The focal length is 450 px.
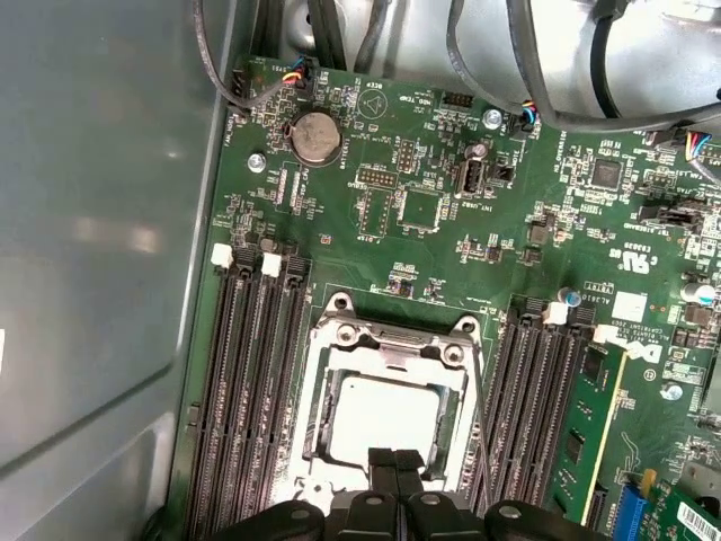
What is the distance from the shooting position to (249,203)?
0.630ft

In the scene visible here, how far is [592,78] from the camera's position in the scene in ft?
0.619

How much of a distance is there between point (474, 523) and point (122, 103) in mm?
140

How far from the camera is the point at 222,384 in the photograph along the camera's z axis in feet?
0.648

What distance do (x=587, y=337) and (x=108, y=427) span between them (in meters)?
0.182

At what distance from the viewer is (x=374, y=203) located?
19.0 cm

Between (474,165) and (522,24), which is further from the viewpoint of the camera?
(474,165)

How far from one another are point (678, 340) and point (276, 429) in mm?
179

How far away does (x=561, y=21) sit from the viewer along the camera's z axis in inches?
7.58

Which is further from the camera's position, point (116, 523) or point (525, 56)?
point (116, 523)

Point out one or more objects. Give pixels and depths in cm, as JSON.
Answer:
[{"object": "green memory card", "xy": [592, 417], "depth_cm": 17.1}, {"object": "silver cpu cover", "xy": [388, 343], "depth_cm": 19.0}, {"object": "case wall", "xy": [103, 225], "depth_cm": 12.3}, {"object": "coin battery", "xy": [312, 134], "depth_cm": 18.3}]

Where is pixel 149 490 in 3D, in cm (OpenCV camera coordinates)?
(-9.5, 9.6, 19.8)

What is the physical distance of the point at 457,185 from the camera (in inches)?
7.40

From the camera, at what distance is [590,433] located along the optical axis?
170 millimetres

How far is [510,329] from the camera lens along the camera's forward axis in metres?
0.188

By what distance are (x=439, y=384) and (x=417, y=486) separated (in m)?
0.073

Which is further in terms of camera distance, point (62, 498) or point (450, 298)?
point (450, 298)

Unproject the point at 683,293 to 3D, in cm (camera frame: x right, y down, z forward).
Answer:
(13.8, 0.7, 18.9)
